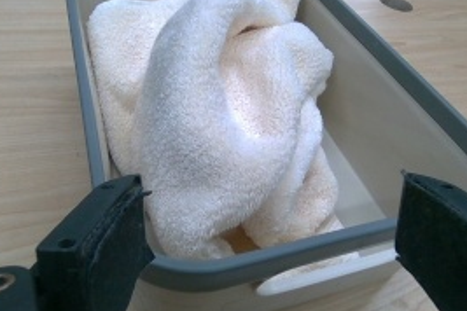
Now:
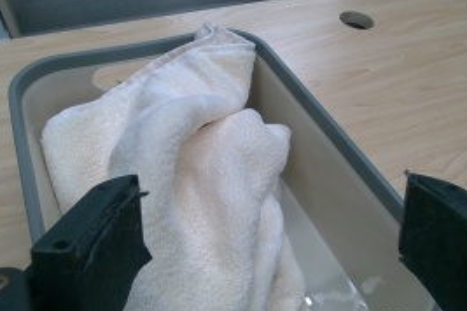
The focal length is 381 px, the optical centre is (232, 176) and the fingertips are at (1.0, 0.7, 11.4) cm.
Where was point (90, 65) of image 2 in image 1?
out of view
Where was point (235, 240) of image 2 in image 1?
[279, 111]
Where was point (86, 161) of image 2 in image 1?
[129, 48]
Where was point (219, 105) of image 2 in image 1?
[269, 9]
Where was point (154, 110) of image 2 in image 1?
[203, 3]
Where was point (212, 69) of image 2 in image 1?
out of view
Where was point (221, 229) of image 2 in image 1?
[265, 104]
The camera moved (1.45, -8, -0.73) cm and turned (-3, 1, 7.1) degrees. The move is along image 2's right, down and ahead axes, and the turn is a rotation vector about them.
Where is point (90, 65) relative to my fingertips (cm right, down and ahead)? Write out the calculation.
Same point in image 1: out of view, so can't triangulate
Estimated depth ≈ 28.9 cm
Right of the camera ≈ -10.9 cm
Down from the camera ≈ -8.5 cm
From the fingertips = (right, down, depth) - fingertips = (-10.9, -8.5, 28.9) - (1.0, 0.7, 11.4) = (-11.9, -9.2, 17.5) cm
Would the fingertips close on that exact spot? no
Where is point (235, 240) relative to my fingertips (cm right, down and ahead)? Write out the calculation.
Same point in image 1: (279, 111)
Lens distortion: small
With the camera's turn undone = (279, 111) rotated by (3, -1, -7.1) degrees = (263, 85)
Shift in y = 85 - 240 = -155 px
Pixels from centre = 85 - 176 = -91 px
Depth = (focal length * move down - pixels from centre * move ahead) / shift = (381 * (-8) - (-91) * (-0.73)) / (-155) = (-3048 - 66.43) / (-155) = -3114.43 / (-155) = 20.1 cm
Right of the camera = (x - centre x) * depth / focal length = (235 - 232) * 20.1 / 381 = 0.2 cm
Down from the camera = (y - centre y) * depth / focal length = (240 - 176) * 20.1 / 381 = 3.4 cm
From the fingertips = (right, down, depth) - fingertips = (0.2, 3.4, 20.1) - (1.0, 0.7, 11.4) = (-0.8, 2.7, 8.7) cm
Would the fingertips close on that exact spot? no
